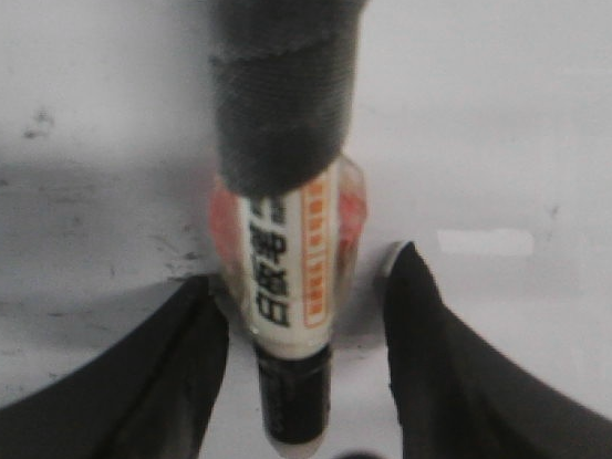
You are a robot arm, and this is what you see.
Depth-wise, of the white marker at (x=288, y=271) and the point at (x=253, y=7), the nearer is the point at (x=253, y=7).
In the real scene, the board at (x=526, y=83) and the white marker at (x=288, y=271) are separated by 0.052 m, point to point.
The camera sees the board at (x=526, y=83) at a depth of 0.092 m.
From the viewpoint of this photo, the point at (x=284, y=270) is 0.084 m away.
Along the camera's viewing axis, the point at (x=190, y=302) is 0.098 m out.
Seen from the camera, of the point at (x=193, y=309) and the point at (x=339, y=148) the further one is the point at (x=193, y=309).
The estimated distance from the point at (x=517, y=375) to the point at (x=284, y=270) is 0.036 m.
